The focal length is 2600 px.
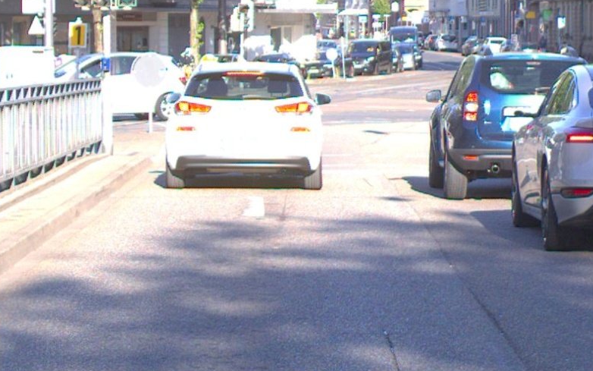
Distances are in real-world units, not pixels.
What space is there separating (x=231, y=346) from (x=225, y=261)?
18.3ft

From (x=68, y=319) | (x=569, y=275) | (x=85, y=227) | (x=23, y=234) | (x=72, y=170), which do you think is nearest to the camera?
(x=68, y=319)

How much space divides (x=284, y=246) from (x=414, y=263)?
176 centimetres

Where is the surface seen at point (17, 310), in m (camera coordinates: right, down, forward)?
(-1.66, 0.74, 15.49)

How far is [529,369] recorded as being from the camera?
12.9 m

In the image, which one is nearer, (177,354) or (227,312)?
(177,354)

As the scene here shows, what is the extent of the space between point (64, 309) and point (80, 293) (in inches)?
43.6

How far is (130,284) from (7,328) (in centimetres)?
282

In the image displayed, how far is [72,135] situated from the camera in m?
28.6

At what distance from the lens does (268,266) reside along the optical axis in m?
18.7

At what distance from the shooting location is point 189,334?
561 inches

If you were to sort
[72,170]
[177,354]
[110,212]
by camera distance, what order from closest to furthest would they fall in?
[177,354]
[110,212]
[72,170]

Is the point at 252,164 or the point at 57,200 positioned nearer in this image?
the point at 57,200

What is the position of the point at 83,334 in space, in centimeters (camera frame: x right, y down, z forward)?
(-116, 81, 1415)

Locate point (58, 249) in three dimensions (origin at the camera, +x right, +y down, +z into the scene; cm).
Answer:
(-183, 48, 2006)

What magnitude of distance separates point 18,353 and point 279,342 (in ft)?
4.69

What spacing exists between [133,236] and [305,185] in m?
8.49

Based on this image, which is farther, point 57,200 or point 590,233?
point 57,200

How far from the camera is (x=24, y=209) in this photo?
22621mm

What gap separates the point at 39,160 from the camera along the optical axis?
82.7 ft

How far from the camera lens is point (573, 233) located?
66.8ft

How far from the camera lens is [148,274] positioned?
1791cm

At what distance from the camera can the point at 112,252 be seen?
65.5ft
